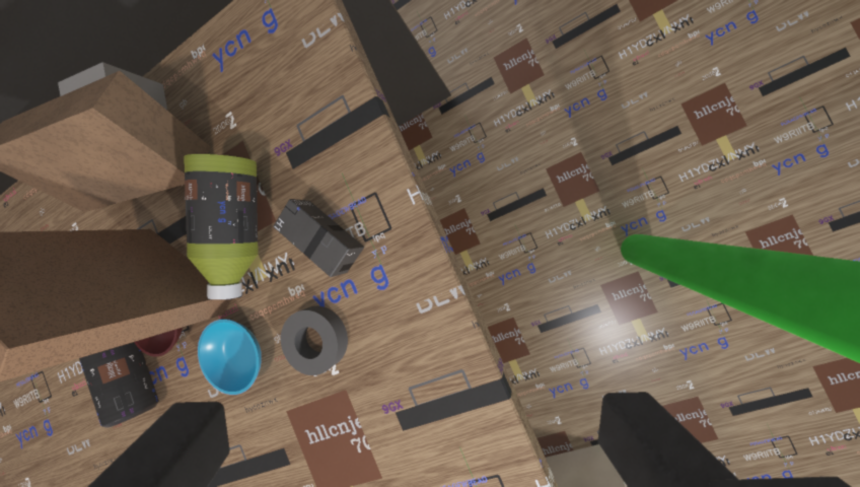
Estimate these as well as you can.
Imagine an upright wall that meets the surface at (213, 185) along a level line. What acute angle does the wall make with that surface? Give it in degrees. 57
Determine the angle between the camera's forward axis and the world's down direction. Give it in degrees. 17
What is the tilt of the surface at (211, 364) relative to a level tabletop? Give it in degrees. 57
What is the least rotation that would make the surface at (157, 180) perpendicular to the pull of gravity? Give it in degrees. 58
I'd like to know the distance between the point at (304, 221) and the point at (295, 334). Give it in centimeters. 11.4
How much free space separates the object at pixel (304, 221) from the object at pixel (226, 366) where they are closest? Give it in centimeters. 11.1
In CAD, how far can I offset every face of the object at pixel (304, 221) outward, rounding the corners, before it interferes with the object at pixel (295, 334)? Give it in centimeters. 4.3
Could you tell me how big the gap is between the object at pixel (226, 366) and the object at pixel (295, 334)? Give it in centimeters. 2.7
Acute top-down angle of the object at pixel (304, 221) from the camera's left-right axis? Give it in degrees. 37
